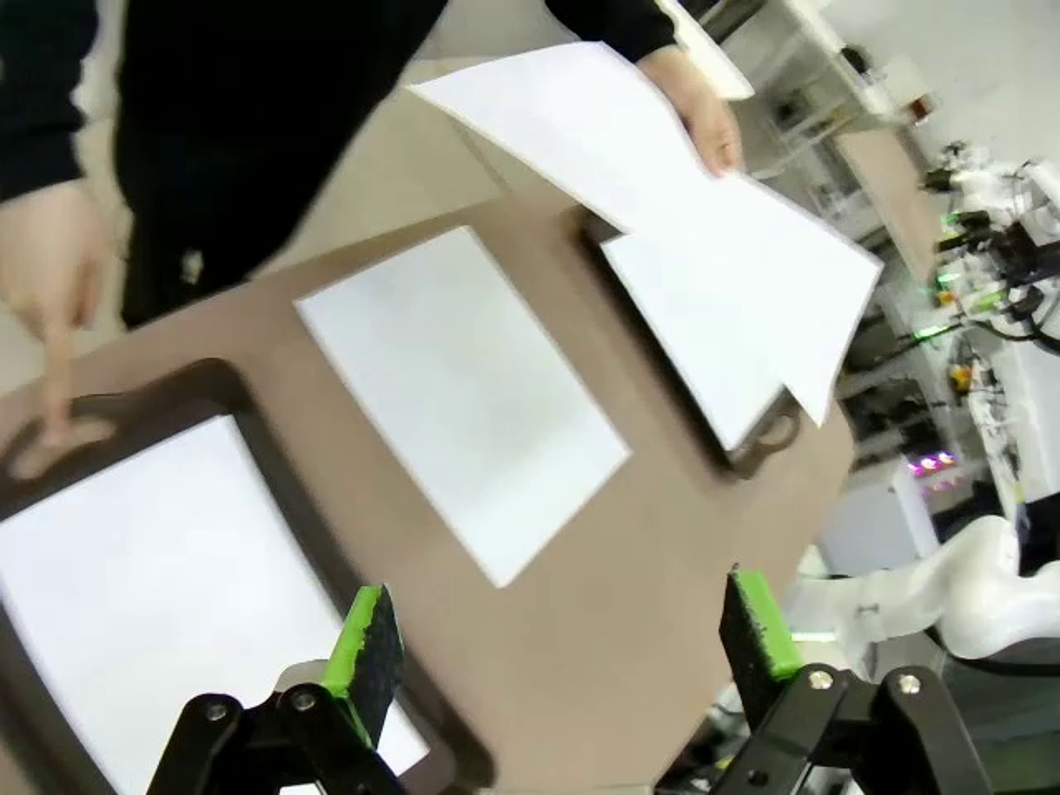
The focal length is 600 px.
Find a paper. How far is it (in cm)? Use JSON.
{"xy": [451, 365], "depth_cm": 53.7}
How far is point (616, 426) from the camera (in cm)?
62.6
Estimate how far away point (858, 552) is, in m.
2.091
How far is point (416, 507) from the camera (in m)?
0.475
